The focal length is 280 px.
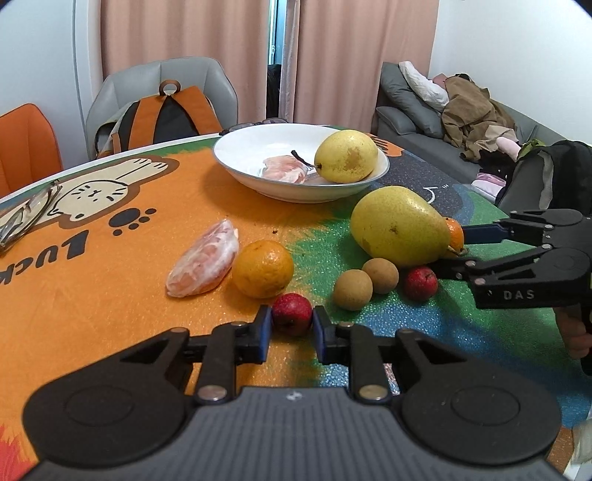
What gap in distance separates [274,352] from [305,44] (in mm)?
1708

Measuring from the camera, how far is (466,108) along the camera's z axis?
4.985 ft

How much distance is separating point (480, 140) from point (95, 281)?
214.2 centimetres

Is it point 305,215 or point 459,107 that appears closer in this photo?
point 305,215

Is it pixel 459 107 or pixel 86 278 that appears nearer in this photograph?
pixel 86 278

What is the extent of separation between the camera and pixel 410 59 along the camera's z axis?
1766 millimetres

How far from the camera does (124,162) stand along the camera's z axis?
0.360 metres

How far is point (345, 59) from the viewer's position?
149.2 centimetres

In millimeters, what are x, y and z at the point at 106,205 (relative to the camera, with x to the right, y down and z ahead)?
(-217, -49, 265)

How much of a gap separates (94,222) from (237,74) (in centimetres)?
140.0

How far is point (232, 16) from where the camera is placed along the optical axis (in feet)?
3.459

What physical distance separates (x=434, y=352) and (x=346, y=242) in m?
0.164

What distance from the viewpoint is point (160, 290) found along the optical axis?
0.181 metres

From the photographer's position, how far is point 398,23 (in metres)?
1.467

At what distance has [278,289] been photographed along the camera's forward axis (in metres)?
0.170

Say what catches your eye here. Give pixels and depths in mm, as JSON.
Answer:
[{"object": "small red fruit", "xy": [292, 313], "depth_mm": 146}]

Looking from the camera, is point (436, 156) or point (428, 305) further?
point (436, 156)

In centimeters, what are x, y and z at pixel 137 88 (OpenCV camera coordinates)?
(-47.0, -47.7, 63.1)
